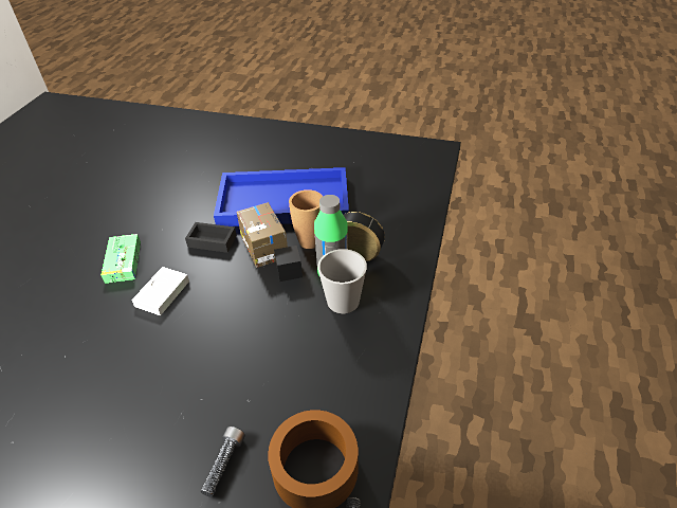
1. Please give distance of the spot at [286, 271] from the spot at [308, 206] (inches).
5 in
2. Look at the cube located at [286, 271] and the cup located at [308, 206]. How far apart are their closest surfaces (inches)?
1 in
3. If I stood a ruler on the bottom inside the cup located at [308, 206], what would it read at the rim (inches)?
3 in
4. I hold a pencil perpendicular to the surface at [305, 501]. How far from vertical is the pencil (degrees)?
89°
